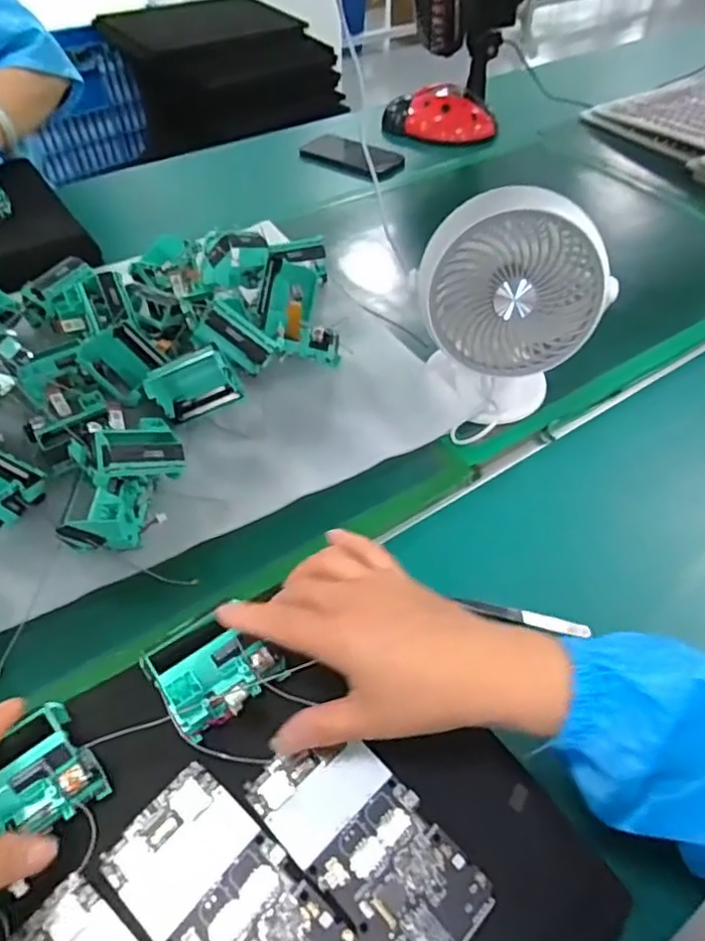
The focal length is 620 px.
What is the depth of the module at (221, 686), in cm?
37.5
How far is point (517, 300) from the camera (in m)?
0.476
